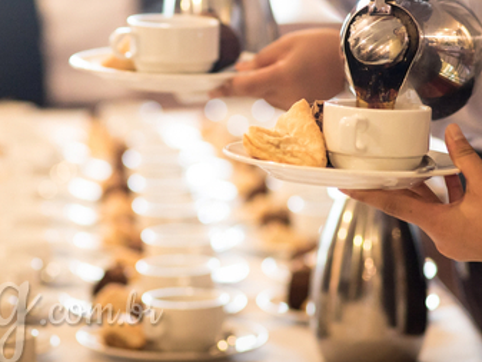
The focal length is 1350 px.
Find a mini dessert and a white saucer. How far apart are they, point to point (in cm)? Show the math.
Mini dessert: pixel (289, 139), depth: about 104.7 cm
White saucer: pixel (346, 173), depth: about 100.1 cm
Gap in the image plane: about 4.4 cm
Depth gap = 104.7 - 100.1 = 4.6 cm
Total distance = sqrt(gap in the image plane^2 + depth gap^2) = sqrt(4.4^2 + 4.6^2) = 6.4 cm
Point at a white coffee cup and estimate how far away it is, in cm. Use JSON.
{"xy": [169, 43], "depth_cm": 126.7}
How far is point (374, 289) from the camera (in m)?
1.32
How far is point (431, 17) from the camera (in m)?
1.12
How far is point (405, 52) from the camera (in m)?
1.01
